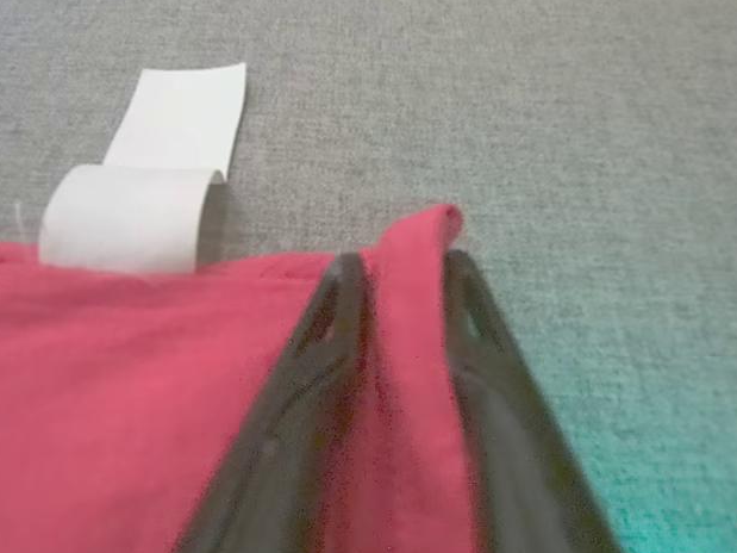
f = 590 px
In which direction, left or right, would the small white paper roll need to slide to be horizontally centred in this wrist-camera image?
right
Is the small white paper roll under 5 centimetres wide?
Yes.
